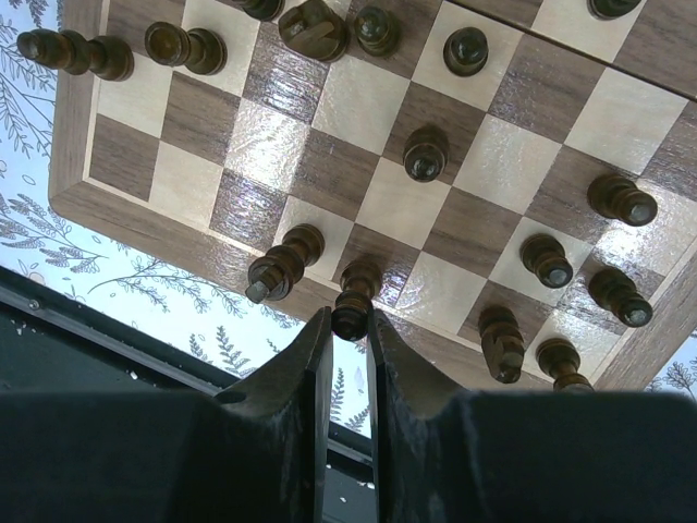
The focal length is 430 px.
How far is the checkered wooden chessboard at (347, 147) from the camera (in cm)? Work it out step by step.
Physical span ~ 23.5 cm
Opposite edges: (135, 61), (674, 280)
Span in pixels = sqrt((674 - 135)**2 + (280 - 61)**2) = 582 px
Depth = focal length * physical span / span in pixels = 430 * 23.5 / 582 = 17.4 cm
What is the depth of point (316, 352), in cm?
10.2
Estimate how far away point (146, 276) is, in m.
0.24
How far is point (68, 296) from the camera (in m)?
0.25
